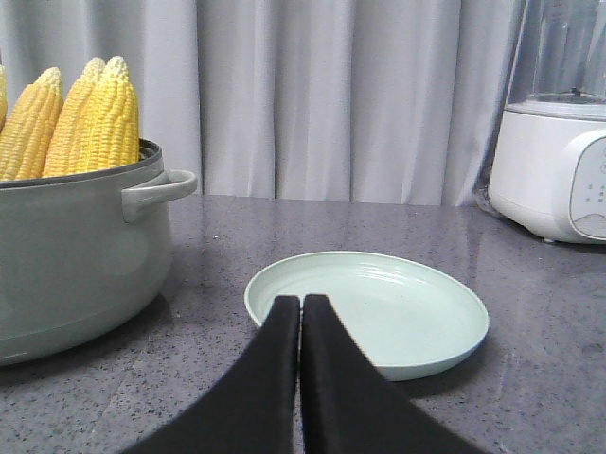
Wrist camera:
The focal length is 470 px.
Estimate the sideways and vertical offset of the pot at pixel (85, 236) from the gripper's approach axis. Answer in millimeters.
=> Move the gripper 144 mm to the left and 58 mm down.
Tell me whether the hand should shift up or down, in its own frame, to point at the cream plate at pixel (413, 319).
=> Move down.
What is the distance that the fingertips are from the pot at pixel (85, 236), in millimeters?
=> Distance is 244 mm.
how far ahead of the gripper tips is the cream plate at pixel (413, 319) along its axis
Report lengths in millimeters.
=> 243 mm or so.
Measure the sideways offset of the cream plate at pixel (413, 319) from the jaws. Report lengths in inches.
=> My estimate is 3.8 in to the right.
